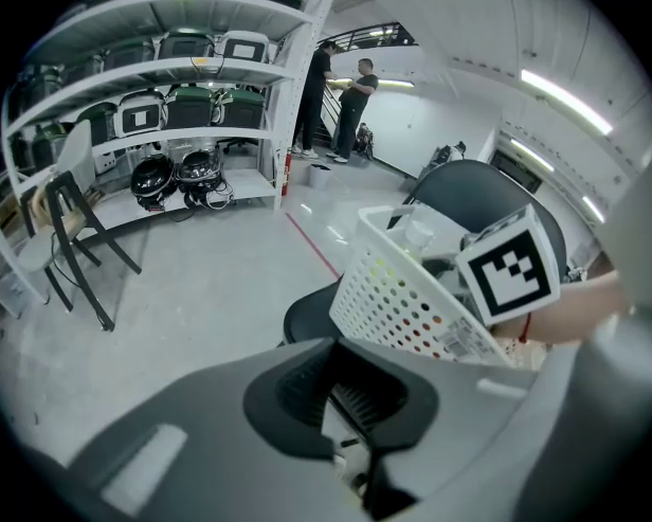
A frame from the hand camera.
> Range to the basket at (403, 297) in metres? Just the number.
0.15
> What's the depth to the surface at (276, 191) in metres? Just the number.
1.18
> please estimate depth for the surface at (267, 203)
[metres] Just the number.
1.33
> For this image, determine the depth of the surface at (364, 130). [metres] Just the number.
3.59
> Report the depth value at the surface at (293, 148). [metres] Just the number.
1.91
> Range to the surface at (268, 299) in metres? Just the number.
0.73
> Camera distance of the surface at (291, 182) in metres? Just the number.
1.80
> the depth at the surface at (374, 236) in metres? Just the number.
0.15
